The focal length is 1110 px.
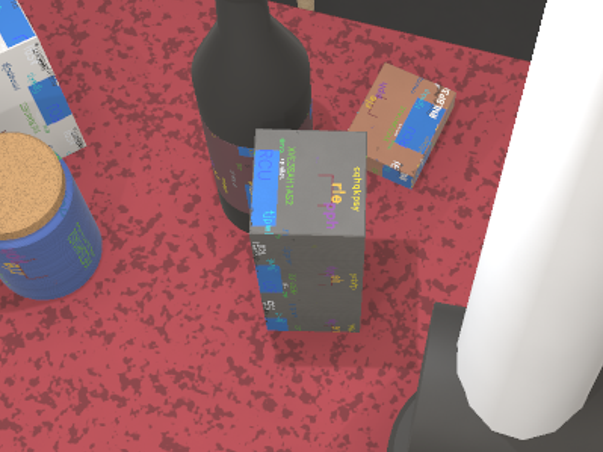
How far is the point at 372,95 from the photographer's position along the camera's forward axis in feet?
2.91

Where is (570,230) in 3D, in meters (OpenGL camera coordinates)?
(0.106, -0.002, -0.430)

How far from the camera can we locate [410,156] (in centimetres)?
86.5

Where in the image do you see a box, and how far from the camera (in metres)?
(402, 123), 0.877 metres

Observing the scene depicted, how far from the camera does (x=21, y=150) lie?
0.76 meters

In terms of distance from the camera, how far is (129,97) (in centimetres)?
92.3

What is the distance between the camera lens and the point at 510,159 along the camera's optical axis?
45.2 centimetres

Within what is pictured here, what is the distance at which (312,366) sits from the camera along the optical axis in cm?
82.7

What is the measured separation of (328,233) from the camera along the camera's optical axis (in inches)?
26.19

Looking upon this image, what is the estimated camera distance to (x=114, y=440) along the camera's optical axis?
0.81 m
